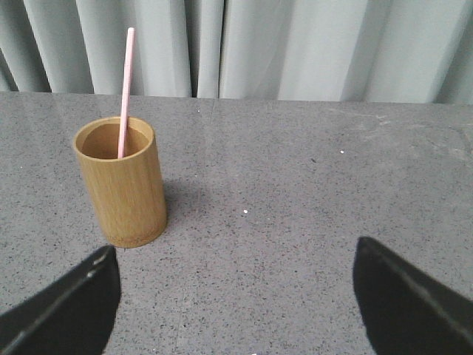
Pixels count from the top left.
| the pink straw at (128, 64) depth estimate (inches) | 15.3 |
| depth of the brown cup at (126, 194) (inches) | 14.3 |
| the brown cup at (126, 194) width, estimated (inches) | 2.9 |
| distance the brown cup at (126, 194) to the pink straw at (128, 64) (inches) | 5.5 |
